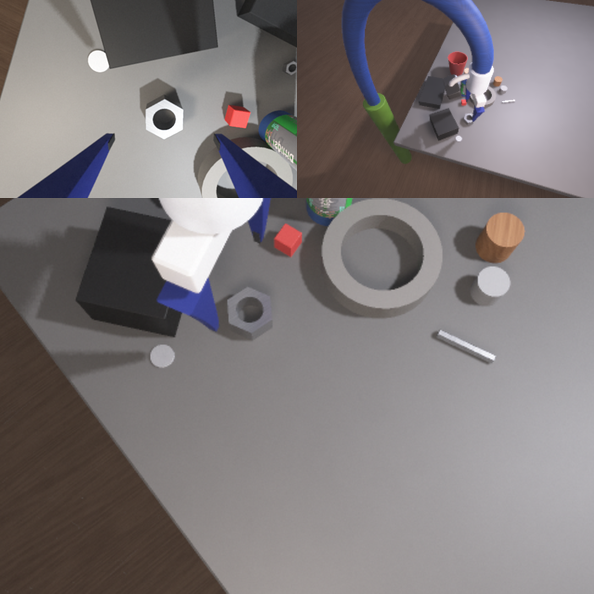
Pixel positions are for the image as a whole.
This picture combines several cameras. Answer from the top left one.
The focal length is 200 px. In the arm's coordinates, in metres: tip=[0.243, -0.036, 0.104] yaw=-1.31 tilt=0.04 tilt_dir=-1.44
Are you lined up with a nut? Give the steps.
Nut: at (168, 126)
Where the gripper would land: (162, 107)
Offset right in the picture ~ 0.007 m
Offset up in the picture ~ -0.018 m
Picture right, in the arm's axes = (cos(yaw), sin(yaw)) = (cos(-1.31), sin(-1.31)) = (0.258, -0.966)
Picture up, in the arm's axes = (-sin(yaw), cos(yaw)) = (0.966, 0.258)
Move = offset right * picture right + offset up * picture up = 0.007 * (0.258, -0.966) + (-0.018) * (0.966, 0.258) = (-0.016, -0.011) m
Goal = tip + move = (0.243, -0.036) + (-0.016, -0.011) = (0.227, -0.047) m
Length of the move = sqrt((-0.016)**2 + (-0.011)**2) = 0.019 m
Lined up (within 0.02 m)? 0.019 < 0.02, so yes
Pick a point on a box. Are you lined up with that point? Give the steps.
Box: at (152, 17)
Where the gripper would land: (162, 107)
Offset right in the picture ~ -0.009 m
Offset up in the picture ~ 0.087 m
Picture right, in the arm's axes = (cos(yaw), sin(yaw)) = (cos(-1.31), sin(-1.31)) = (0.258, -0.966)
Picture up, in the arm's axes = (-sin(yaw), cos(yaw)) = (0.966, 0.258)
Move = offset right * picture right + offset up * picture up = -0.009 * (0.258, -0.966) + 0.087 * (0.966, 0.258) = (0.082, 0.031) m
Goal = tip + move = (0.243, -0.036) + (0.082, 0.031) = (0.325, -0.005) m
Length of the move = sqrt(0.082**2 + 0.031**2) = 0.088 m
Lined up (within 0.02 m)? 0.088 >= 0.02, so no
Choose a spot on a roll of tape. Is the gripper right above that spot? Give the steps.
Roll of tape: at (217, 168)
Where the gripper would land: (162, 107)
Offset right in the picture ~ 0.062 m
Offset up in the picture ~ -0.065 m
Picture right, in the arm's axes = (cos(yaw), sin(yaw)) = (cos(-1.31), sin(-1.31)) = (0.258, -0.966)
Picture up, in the arm's axes = (-sin(yaw), cos(yaw)) = (0.966, 0.258)
Move = offset right * picture right + offset up * picture up = 0.062 * (0.258, -0.966) + (-0.065) * (0.966, 0.258) = (-0.047, -0.077) m
Goal = tip + move = (0.243, -0.036) + (-0.047, -0.077) = (0.196, -0.113) m
Length of the move = sqrt((-0.047)**2 + (-0.077)**2) = 0.090 m
Lined up (within 0.02 m)? 0.090 >= 0.02, so no
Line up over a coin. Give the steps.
Coin: at (98, 61)
Where the gripper would land: (162, 107)
Offset right in the picture ~ -0.065 m
Offset up in the picture ~ 0.051 m
Picture right, in the arm's axes = (cos(yaw), sin(yaw)) = (cos(-1.31), sin(-1.31)) = (0.258, -0.966)
Picture up, in the arm's axes = (-sin(yaw), cos(yaw)) = (0.966, 0.258)
Move = offset right * picture right + offset up * picture up = -0.065 * (0.258, -0.966) + 0.051 * (0.966, 0.258) = (0.032, 0.076) m
Goal = tip + move = (0.243, -0.036) + (0.032, 0.076) = (0.275, 0.040) m
Length of the move = sqrt(0.032**2 + 0.076**2) = 0.082 m
Lined up before moving (within 0.02 m)? 0.082 >= 0.02, so no
